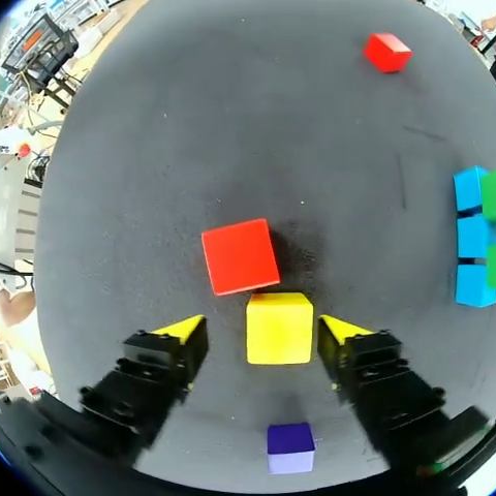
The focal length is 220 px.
Operator: How much is the width of the red cube at [241, 255]? Answer in m. Round it. Digits only.
Robot: 0.03
Operator: Not the pixel distance, the real one: how far is the yellow cube at [279, 328] from the red cube at [241, 255]? Answer in m. Round it. Digits only.
Robot: 0.04
Operator: What's the depth of the yellow cube at [279, 328] in this frame? Answer in m. Round it. Digits only.
Robot: 0.09
